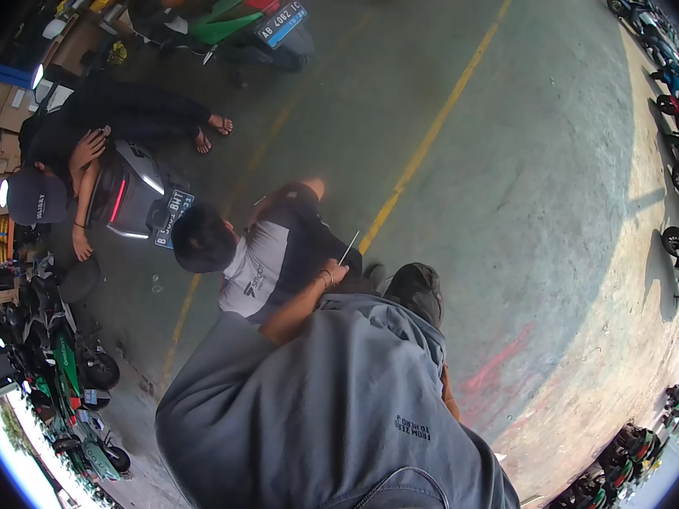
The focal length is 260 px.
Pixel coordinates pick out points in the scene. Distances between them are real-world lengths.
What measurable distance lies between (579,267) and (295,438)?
2226 mm

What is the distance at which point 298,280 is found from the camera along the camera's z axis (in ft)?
2.77

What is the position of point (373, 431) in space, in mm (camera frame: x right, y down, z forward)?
(28, 151, 185)

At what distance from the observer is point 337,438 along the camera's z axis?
0.551ft

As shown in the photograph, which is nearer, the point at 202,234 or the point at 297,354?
the point at 297,354

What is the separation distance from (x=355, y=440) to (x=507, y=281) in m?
1.63

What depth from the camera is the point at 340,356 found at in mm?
272

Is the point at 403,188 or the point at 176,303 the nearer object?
the point at 403,188

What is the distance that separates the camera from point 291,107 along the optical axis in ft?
4.52

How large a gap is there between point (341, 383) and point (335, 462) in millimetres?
88

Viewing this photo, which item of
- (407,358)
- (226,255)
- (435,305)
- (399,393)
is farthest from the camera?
(226,255)

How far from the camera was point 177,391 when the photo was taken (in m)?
0.18

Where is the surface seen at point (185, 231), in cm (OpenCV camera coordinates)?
(-45.5, -6.8, 67.8)

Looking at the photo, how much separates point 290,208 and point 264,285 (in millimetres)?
271

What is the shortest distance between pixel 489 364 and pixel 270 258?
1.59 metres

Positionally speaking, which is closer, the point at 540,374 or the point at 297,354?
the point at 297,354

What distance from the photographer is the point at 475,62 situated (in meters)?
1.22

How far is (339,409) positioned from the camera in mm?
198

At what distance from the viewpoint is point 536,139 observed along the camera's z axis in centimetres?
128.0

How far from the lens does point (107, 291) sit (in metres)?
1.70

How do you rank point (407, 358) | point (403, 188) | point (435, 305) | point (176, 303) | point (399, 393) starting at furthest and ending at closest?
point (176, 303)
point (403, 188)
point (435, 305)
point (407, 358)
point (399, 393)

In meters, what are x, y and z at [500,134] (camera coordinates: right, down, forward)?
(1.014, -0.756, 1.297)

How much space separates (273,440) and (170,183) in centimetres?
131.9
